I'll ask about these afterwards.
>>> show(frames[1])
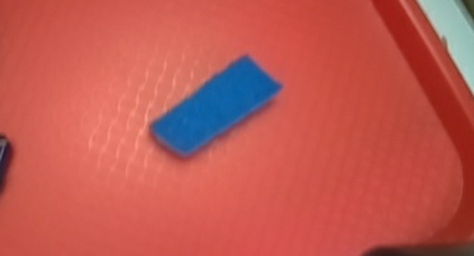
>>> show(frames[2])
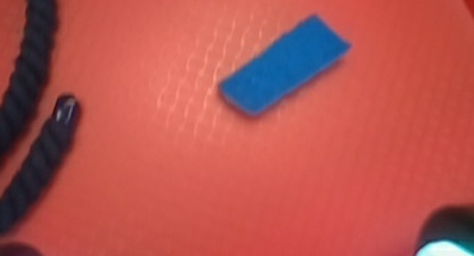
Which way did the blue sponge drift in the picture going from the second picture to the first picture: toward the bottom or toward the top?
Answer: toward the bottom
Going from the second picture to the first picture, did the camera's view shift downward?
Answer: no
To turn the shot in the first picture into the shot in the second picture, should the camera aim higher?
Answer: no
